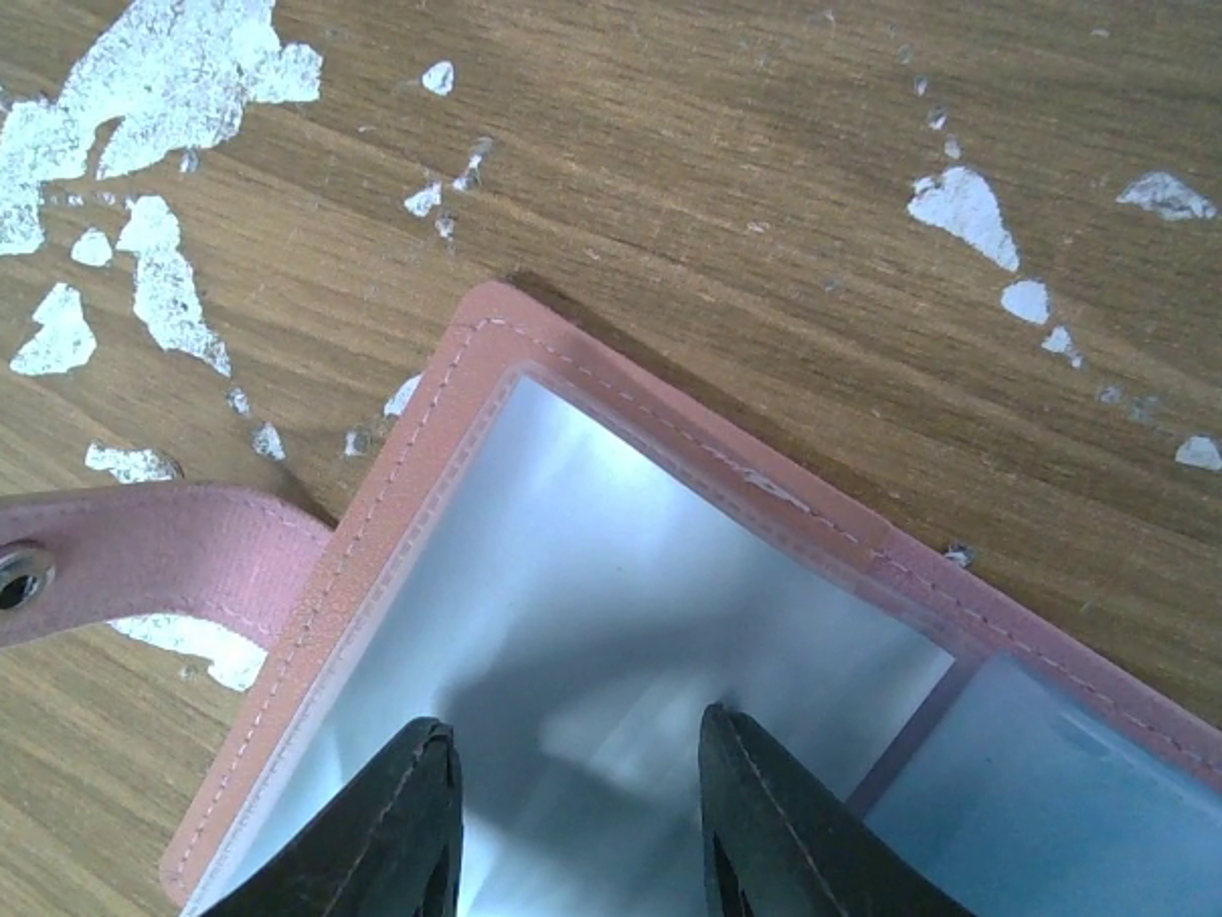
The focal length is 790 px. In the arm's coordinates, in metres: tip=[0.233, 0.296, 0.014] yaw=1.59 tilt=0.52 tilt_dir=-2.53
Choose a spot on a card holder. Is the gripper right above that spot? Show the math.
Card holder: pixel (694, 430)
Spot straight below the gripper: (587, 754)
Gap right in the picture ≈ 0.013 m
Gap up in the picture ≈ 0.040 m
Picture right, in the arm's axes = (cos(yaw), sin(yaw)) = (cos(1.59), sin(1.59)) = (-0.019, 1.000)
Picture up, in the arm's axes = (-sin(yaw), cos(yaw)) = (-1.000, -0.019)
Move = gap right × picture right + gap up × picture up = 0.013 × (-0.019, 1.000) + 0.040 × (-1.000, -0.019) = (-0.040, 0.012) m
Target = tip + move = (0.233, 0.296) + (-0.040, 0.012) = (0.193, 0.308) m
Length of the move = √((-0.040)² + 0.012²) = 0.042 m
Lined up (within 0.02 m)? 0.042 ≥ 0.02, so no
